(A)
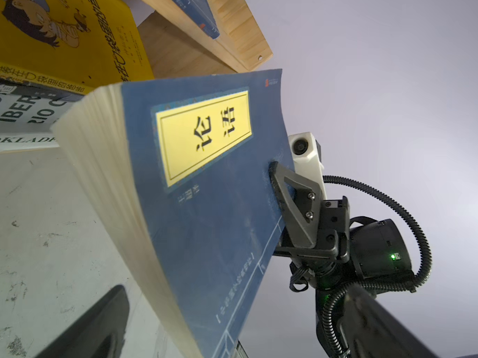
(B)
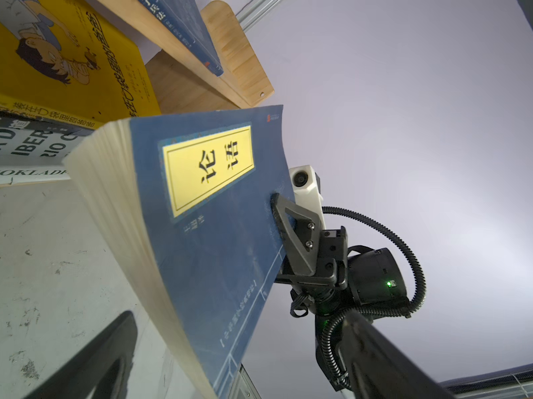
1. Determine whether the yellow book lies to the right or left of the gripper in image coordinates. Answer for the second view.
left
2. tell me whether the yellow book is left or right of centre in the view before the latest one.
left
